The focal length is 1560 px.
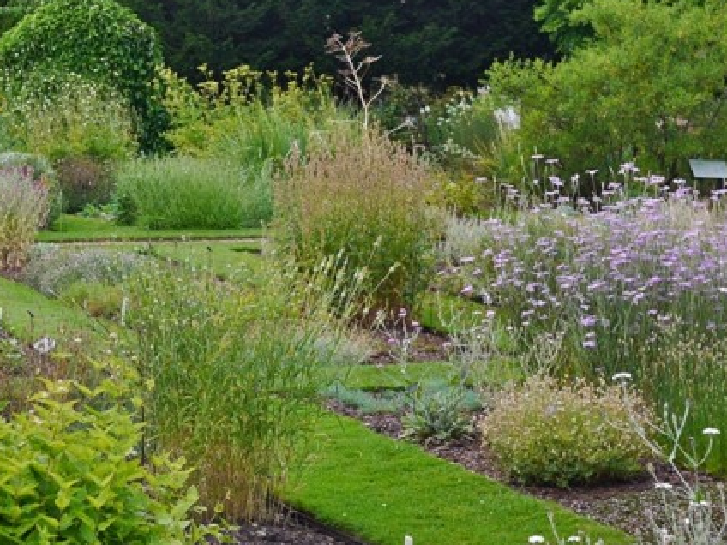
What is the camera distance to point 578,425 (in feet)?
21.6

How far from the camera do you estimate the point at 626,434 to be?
665 cm

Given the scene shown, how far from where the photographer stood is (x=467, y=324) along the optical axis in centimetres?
955

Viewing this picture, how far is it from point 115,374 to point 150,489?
701 mm

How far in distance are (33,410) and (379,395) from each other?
145 inches

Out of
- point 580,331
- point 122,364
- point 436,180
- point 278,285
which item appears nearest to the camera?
point 122,364

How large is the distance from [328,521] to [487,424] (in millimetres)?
1228

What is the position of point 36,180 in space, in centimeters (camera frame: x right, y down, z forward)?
(-340, -96, 1614)

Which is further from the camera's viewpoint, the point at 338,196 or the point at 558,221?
the point at 338,196

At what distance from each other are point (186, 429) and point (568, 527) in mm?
1474

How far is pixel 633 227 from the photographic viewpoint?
8.24 metres

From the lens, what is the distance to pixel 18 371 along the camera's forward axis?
6.43 metres

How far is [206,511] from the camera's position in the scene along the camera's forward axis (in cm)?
549

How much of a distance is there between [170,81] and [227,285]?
15582 millimetres

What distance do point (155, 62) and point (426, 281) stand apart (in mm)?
11904

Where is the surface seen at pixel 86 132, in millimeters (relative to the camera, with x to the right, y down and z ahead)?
(-3301, -1668, 18517)

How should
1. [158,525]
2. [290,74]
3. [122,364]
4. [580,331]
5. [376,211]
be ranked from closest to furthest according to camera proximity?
[158,525]
[122,364]
[580,331]
[376,211]
[290,74]

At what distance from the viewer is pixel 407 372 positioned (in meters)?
8.78

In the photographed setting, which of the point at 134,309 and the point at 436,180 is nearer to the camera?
the point at 134,309

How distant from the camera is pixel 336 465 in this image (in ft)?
22.4

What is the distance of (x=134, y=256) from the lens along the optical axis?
1131 cm

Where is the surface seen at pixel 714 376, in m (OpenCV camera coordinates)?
(1.53, 0.46, 6.98)

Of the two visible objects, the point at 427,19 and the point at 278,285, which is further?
the point at 427,19
